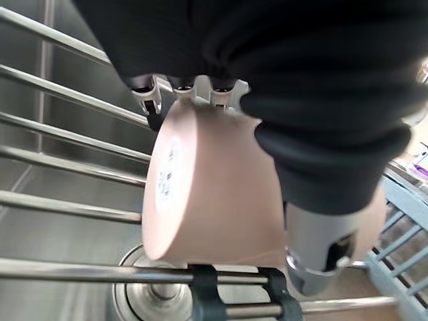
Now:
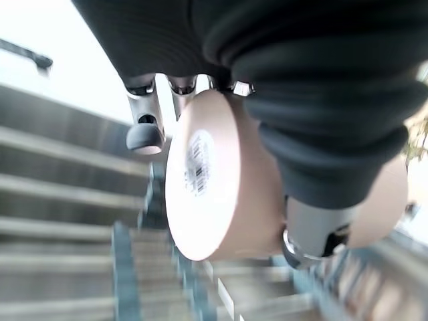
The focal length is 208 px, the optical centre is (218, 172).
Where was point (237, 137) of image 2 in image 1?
moved
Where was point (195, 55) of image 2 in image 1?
on the gripper
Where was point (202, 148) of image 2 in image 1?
moved
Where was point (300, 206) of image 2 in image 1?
on the gripper
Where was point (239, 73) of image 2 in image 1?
on the gripper
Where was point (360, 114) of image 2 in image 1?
on the gripper
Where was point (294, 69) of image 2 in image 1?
on the gripper
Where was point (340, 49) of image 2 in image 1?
on the gripper
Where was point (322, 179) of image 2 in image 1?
on the gripper
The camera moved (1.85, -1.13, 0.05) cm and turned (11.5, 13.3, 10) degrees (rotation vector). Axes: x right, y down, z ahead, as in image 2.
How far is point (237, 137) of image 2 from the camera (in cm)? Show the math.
Match in image 1: it moved, so can't triangulate
Depth ≈ 8.6 cm
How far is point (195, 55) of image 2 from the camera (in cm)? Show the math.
Match in image 1: it moves with the camera, so can't triangulate
Depth ≈ 7.7 cm
